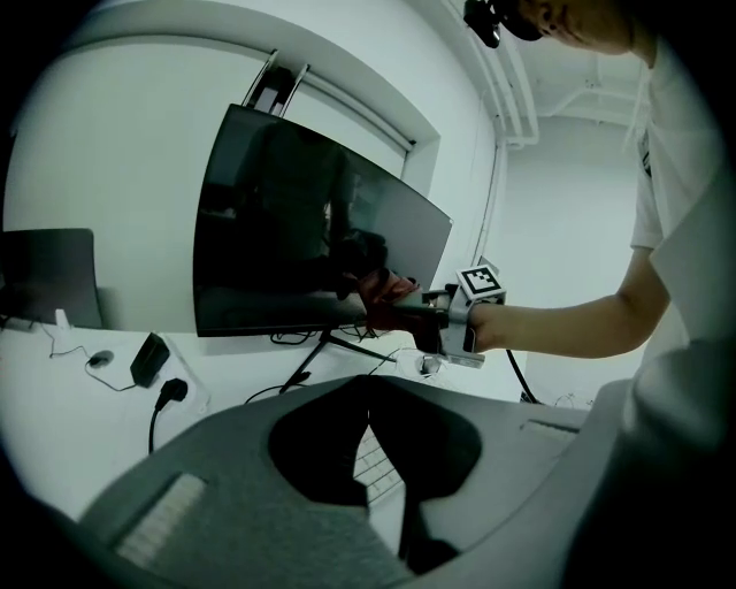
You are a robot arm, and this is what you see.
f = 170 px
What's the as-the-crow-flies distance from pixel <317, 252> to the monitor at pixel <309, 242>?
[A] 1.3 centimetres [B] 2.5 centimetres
[B] 2.5 centimetres
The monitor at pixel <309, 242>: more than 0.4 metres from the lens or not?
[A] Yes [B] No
[B] No
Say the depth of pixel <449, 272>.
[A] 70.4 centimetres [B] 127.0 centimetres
[B] 127.0 centimetres
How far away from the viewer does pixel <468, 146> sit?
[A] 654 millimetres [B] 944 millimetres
[B] 944 millimetres
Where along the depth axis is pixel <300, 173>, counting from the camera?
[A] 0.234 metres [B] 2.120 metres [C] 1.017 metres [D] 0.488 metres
[A] 0.234 metres
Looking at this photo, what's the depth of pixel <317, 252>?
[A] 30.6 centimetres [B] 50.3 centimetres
[A] 30.6 centimetres
